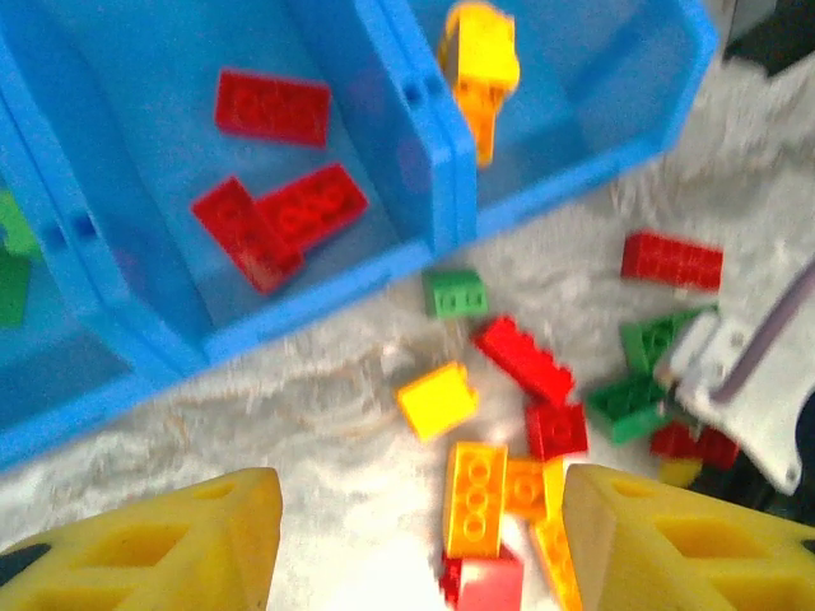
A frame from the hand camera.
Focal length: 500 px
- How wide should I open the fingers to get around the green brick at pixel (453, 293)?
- 3.7 centimetres
